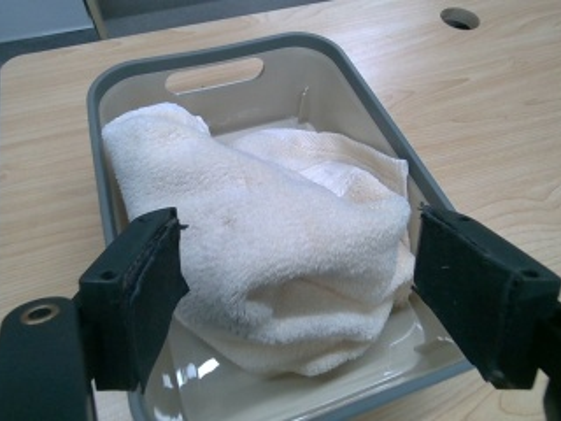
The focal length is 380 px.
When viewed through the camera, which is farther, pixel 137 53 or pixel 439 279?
pixel 137 53

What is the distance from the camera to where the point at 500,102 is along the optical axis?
41.7 cm

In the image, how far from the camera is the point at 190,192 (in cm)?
18.6

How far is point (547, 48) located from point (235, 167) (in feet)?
1.571

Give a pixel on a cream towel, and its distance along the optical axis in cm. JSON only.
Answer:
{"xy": [283, 232], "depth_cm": 16.4}

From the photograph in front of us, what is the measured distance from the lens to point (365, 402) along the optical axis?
17.1cm

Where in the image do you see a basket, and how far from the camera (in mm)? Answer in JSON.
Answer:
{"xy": [300, 88], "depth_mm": 349}

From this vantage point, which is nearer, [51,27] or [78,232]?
[78,232]

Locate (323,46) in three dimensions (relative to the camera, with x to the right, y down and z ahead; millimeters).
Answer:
(34, -133, 310)

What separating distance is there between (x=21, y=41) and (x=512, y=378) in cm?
161.6

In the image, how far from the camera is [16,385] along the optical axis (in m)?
0.048

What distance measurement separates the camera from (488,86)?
0.430 m

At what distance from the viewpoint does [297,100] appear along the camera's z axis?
36.0 centimetres

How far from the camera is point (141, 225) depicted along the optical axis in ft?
0.289

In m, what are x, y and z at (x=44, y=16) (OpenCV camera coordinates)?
(-0.789, -0.649, 1.222)

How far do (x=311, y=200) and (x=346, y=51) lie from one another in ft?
1.076

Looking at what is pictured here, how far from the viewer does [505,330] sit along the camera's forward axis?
73mm

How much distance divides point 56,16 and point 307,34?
1.311 metres

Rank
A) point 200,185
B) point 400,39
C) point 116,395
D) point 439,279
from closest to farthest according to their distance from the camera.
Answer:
point 439,279, point 200,185, point 116,395, point 400,39
